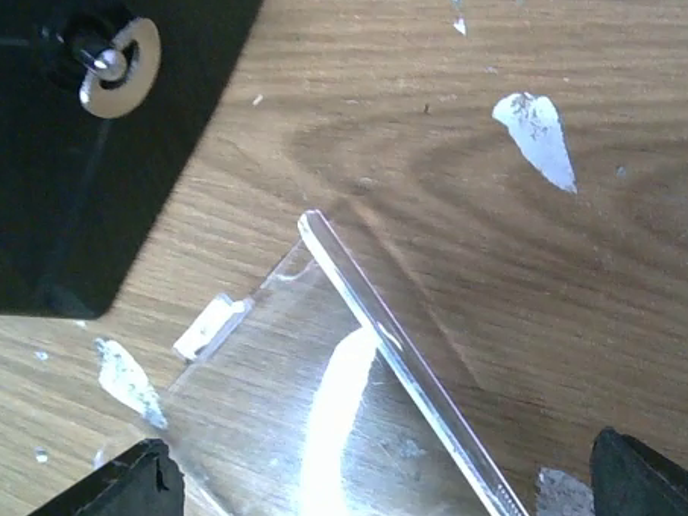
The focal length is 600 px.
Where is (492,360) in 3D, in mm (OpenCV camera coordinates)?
(30, 20, 116)

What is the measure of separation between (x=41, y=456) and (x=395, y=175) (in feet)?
0.423

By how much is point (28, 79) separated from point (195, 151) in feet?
0.146

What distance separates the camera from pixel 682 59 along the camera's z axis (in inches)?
4.01

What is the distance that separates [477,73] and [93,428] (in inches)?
5.23

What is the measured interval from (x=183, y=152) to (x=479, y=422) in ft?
0.302

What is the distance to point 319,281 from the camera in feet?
0.437

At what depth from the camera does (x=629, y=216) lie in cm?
10.6

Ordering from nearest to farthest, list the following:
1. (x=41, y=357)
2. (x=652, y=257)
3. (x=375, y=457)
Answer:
(x=652, y=257) < (x=375, y=457) < (x=41, y=357)

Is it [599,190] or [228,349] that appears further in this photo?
[228,349]

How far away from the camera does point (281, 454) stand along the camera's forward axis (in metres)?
0.137

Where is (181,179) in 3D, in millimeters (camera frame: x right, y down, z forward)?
(-40, -19, 150)

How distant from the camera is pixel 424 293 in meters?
0.123

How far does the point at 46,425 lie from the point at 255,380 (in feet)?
0.236

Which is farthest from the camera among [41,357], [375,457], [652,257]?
[41,357]

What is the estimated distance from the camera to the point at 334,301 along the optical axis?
0.132 metres

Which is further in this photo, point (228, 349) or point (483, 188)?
point (228, 349)

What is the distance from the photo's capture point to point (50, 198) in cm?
12.6

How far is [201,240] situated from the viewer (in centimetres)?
14.7

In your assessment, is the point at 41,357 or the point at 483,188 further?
the point at 41,357

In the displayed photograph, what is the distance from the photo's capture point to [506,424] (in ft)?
0.378

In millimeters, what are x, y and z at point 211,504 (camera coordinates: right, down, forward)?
(-32, 60, 146)

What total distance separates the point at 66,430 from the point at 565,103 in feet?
0.499
